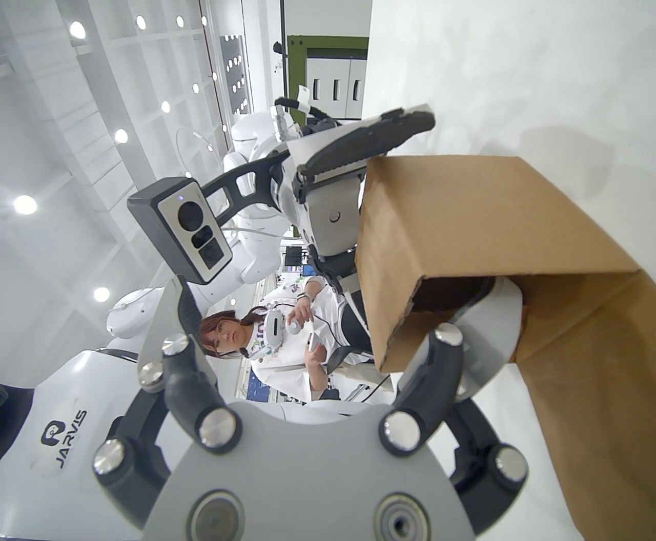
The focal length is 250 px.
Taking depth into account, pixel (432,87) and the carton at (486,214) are 6.8 in apart.
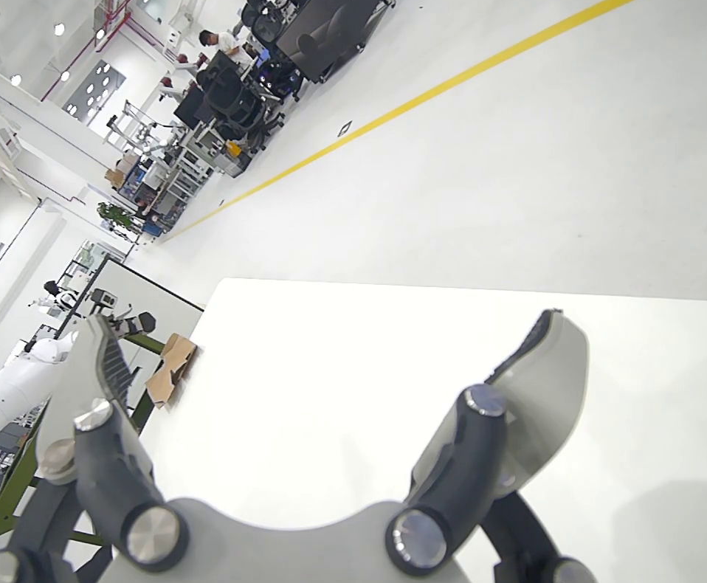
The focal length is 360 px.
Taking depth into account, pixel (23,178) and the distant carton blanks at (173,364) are 215.3 in apart.
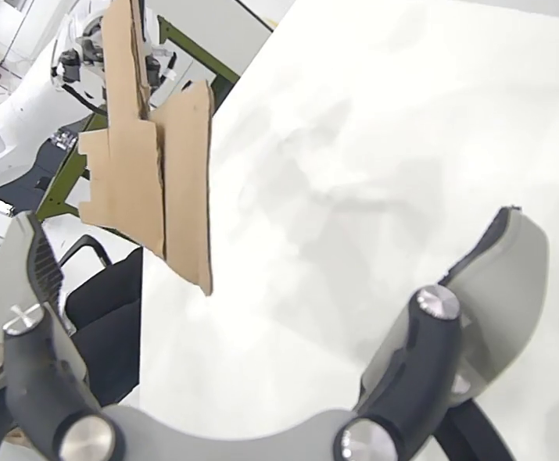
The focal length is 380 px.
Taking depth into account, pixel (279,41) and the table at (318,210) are 15.6 in apart.
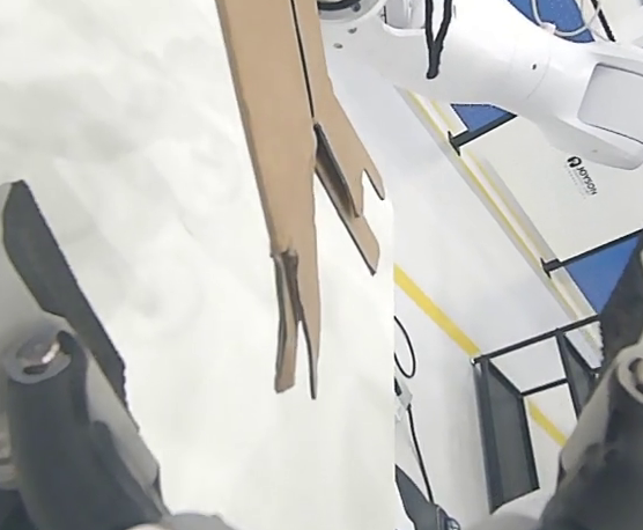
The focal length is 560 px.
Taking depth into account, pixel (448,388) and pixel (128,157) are 74.8 in apart.
